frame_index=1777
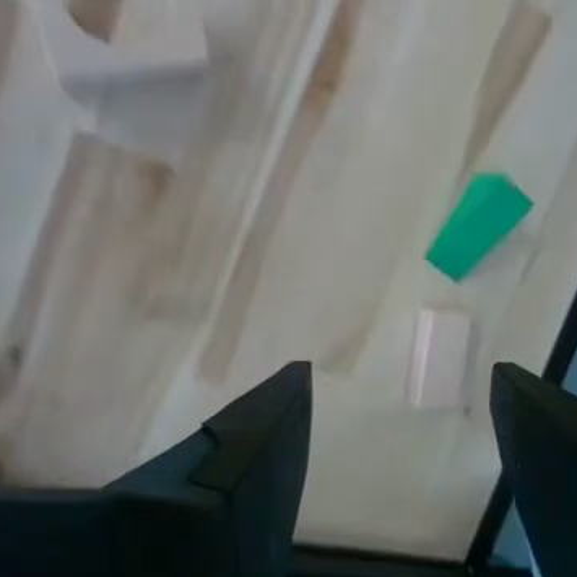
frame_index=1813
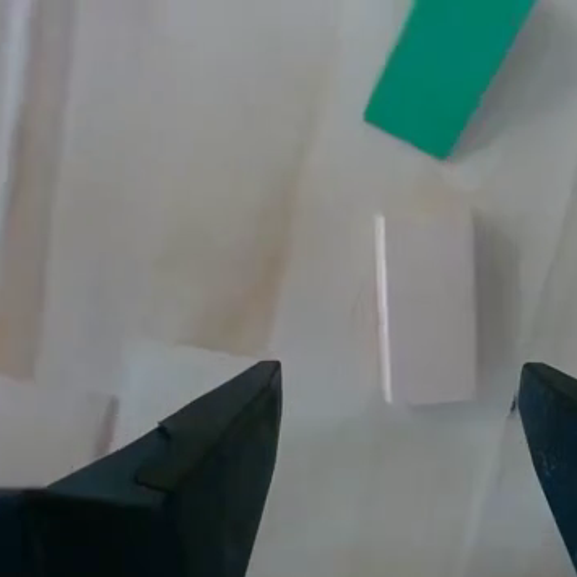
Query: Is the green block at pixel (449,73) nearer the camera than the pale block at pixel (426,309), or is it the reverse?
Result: the green block
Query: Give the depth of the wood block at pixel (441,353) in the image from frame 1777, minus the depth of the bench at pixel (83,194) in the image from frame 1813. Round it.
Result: 0.17 meters
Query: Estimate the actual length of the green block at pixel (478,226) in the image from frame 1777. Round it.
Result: around 0.07 meters
